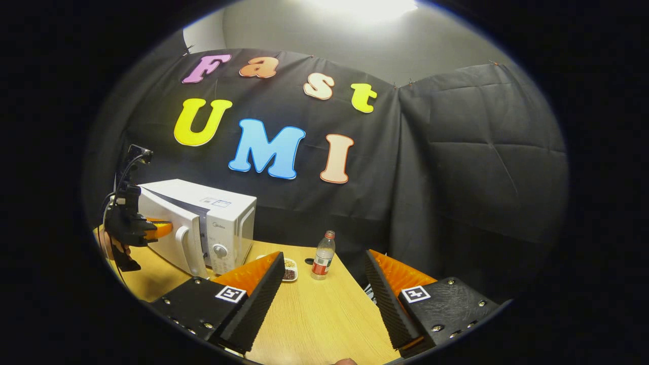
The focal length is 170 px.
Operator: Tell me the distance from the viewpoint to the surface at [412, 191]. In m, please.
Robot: 0.724 m
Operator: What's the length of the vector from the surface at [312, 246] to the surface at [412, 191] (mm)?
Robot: 628 mm
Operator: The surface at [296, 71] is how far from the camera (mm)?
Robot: 724 mm
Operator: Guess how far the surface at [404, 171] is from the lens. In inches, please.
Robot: 30.3 in
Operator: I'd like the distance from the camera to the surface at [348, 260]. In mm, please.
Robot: 890 mm
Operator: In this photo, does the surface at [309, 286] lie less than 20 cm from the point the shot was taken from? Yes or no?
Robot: No
